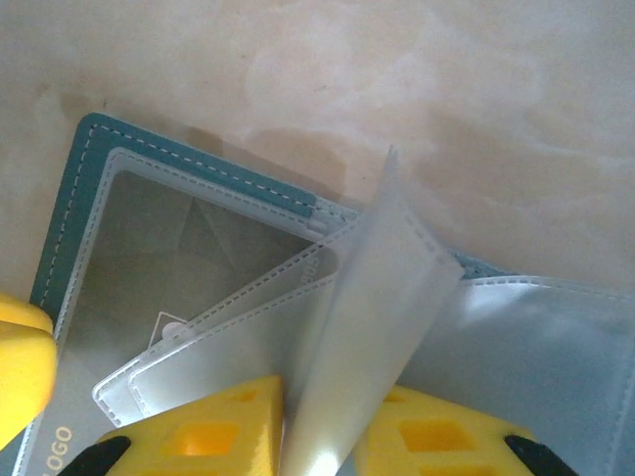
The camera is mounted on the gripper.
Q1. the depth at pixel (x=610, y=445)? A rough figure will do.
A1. 8 cm

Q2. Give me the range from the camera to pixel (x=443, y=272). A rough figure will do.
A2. 8 cm

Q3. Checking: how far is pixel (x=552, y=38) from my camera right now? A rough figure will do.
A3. 8 cm

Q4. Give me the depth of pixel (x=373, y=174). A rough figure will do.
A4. 9 cm

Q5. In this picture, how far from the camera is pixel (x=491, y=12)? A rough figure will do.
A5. 8 cm

